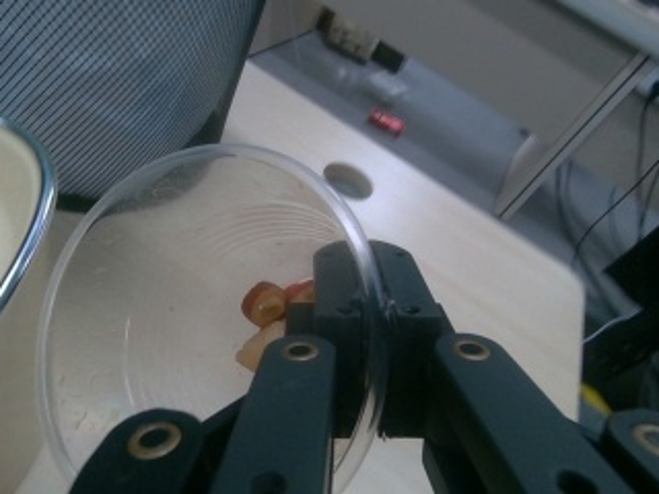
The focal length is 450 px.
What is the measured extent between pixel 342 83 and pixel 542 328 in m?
1.78

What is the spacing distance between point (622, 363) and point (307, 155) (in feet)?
4.78

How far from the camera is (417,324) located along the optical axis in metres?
0.08

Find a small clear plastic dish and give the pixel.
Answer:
(180, 309)

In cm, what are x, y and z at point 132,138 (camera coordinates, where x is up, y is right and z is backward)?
(6.4, -11.7, -26.2)

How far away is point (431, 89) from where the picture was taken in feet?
7.40

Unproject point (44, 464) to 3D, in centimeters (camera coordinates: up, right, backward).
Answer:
(-10.0, -13.2, -20.1)

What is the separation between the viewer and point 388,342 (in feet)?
0.26

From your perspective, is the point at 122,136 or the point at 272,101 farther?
the point at 272,101

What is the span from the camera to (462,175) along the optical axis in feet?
6.09

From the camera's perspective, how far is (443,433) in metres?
0.07

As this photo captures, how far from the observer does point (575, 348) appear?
381 mm

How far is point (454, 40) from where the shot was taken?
1.45 meters

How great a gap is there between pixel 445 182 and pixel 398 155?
0.21 m

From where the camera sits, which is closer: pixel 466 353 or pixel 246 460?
pixel 246 460

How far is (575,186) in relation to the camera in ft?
6.61

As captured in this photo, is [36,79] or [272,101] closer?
[36,79]

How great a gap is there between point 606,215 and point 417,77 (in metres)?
1.10
